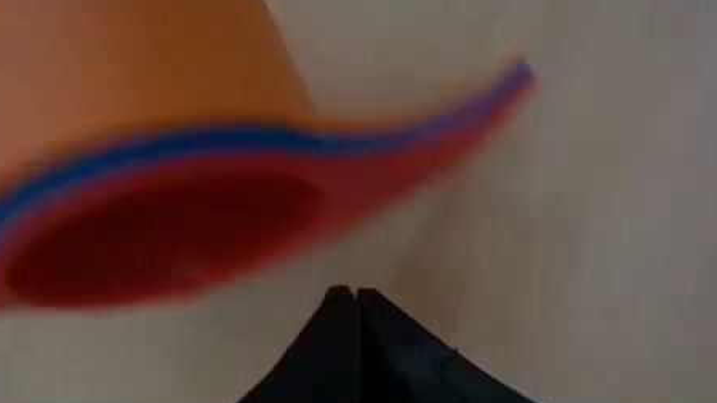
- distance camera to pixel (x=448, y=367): 2.8 in
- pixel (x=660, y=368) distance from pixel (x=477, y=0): 4.8 in
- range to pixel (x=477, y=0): 6.7 in
